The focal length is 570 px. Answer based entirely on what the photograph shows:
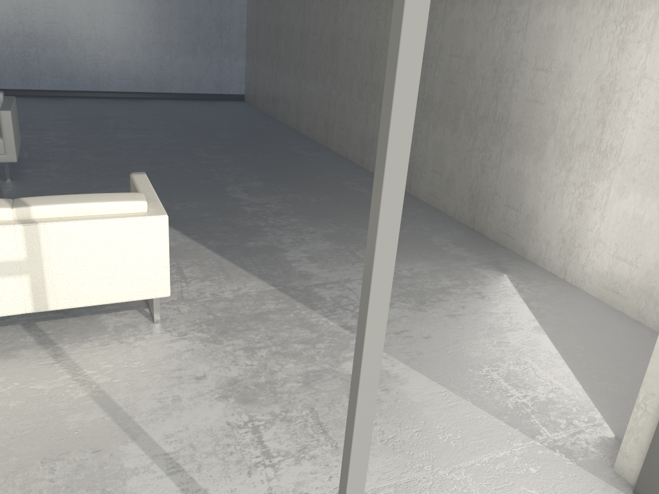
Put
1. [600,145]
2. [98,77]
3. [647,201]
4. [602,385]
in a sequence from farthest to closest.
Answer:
[98,77] > [600,145] > [647,201] > [602,385]

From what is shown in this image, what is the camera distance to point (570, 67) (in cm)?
369

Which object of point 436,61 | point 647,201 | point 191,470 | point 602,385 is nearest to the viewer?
point 191,470

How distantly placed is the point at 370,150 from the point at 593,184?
294cm

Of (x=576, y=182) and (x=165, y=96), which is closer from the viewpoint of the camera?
(x=576, y=182)

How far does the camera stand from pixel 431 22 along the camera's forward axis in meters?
5.00

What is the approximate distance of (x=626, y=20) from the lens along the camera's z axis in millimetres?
3302

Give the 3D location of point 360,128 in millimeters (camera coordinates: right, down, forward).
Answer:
(341, -1325, 6371)

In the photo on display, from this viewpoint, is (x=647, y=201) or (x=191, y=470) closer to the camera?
(x=191, y=470)

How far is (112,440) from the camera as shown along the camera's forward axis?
213cm

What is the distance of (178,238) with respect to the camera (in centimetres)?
401

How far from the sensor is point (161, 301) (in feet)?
10.3

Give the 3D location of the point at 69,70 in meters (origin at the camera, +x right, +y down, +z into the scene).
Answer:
(-4.08, -2.77, 8.94)

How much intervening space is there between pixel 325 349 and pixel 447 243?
6.11 ft

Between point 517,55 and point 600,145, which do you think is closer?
point 600,145

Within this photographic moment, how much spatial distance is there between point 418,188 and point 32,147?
405 cm

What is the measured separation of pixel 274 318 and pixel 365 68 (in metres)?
3.89

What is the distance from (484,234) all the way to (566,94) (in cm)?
128

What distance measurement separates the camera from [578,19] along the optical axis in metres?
3.60

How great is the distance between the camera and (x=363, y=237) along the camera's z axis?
4344mm

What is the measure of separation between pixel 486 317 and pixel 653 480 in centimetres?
136

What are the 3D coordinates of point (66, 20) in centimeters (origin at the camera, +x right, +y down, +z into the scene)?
(-400, -345, 868)

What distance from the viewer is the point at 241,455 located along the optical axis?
6.94ft
